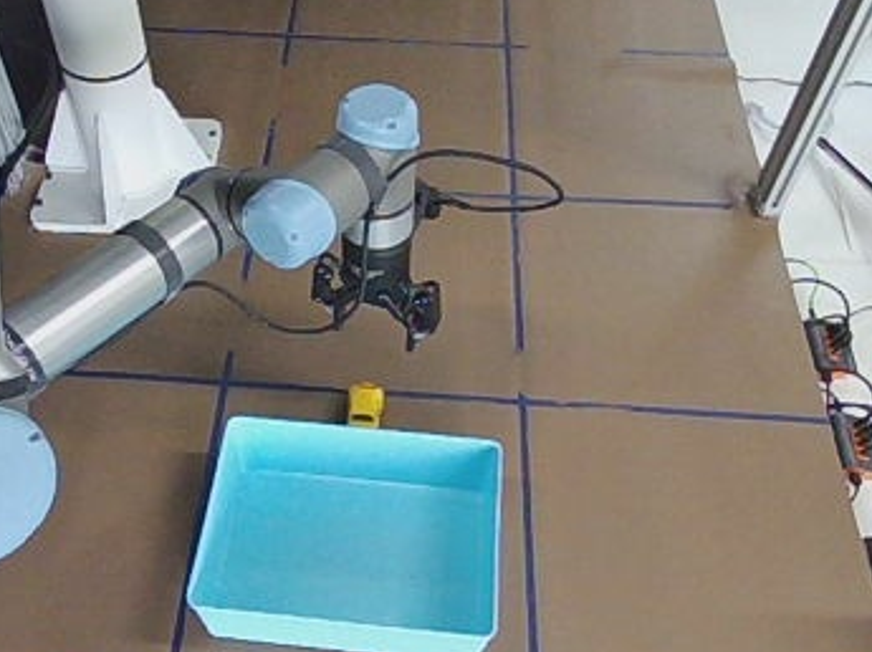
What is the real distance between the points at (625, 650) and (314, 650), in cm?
34.6
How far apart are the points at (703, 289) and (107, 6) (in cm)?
90.6
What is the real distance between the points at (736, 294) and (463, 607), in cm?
65.0
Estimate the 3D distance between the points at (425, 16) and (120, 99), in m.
0.726
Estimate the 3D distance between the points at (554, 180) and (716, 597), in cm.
72.5
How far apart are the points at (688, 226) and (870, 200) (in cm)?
40.2
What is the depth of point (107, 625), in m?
1.058
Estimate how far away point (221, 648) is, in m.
1.044
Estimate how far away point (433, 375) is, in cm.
126.6
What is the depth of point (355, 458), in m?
1.148
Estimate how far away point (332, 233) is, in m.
0.841
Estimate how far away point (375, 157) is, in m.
0.856
